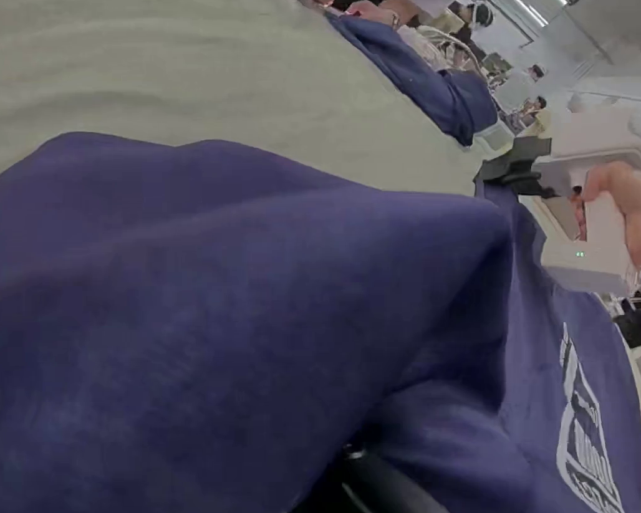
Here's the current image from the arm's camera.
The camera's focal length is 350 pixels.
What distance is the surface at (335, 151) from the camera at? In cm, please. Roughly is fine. I'd say 22 cm.
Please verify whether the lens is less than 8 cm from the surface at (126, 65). No
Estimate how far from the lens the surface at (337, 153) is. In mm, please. 219 mm from the camera.
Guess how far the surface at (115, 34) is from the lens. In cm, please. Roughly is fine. 16 cm or so.
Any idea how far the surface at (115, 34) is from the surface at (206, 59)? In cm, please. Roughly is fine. Around 6 cm.
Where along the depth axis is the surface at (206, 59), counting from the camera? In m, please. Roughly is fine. It's about 0.20 m away.
